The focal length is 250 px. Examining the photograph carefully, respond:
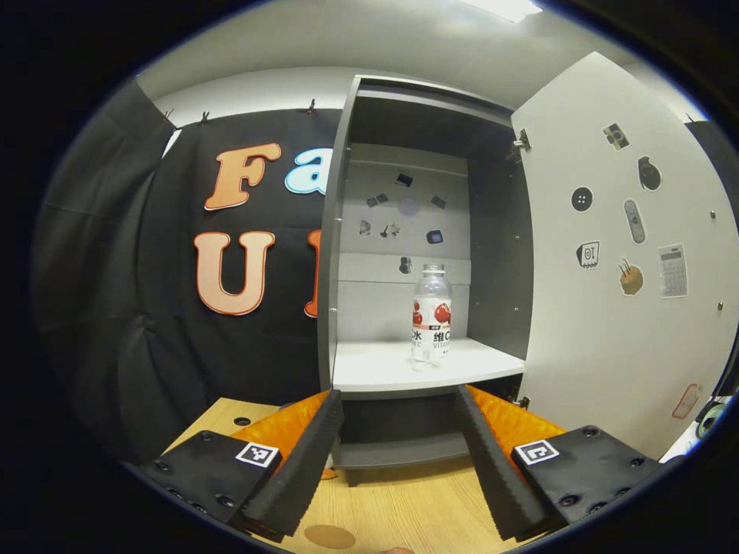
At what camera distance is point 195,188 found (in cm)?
72.1

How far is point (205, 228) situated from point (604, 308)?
41.55 inches

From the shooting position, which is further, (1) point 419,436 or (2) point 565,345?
(1) point 419,436

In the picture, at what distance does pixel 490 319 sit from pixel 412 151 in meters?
0.587

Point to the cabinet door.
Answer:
[629, 308]

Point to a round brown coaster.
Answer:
(329,536)

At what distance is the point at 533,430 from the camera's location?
0.235 feet

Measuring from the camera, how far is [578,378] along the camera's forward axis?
0.224 metres

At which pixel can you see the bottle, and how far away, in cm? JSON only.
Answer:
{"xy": [432, 314], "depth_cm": 37.2}

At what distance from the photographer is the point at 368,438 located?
41.0 cm

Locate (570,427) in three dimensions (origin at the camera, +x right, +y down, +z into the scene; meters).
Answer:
(0.288, 0.256, 0.202)

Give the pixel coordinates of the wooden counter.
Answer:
(406, 508)

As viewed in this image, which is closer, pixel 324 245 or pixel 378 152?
pixel 324 245

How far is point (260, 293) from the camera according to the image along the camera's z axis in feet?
2.413

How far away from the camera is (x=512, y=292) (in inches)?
17.57

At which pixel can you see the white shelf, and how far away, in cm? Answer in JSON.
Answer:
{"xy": [382, 369], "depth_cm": 37.5}

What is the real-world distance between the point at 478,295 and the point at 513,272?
0.157 metres

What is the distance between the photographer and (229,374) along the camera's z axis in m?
0.719

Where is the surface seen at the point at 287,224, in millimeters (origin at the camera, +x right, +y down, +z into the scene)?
(-270, -194, 757)

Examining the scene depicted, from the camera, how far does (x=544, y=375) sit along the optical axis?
29.5cm

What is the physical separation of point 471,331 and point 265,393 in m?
0.729

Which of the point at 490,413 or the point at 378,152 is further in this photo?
the point at 378,152
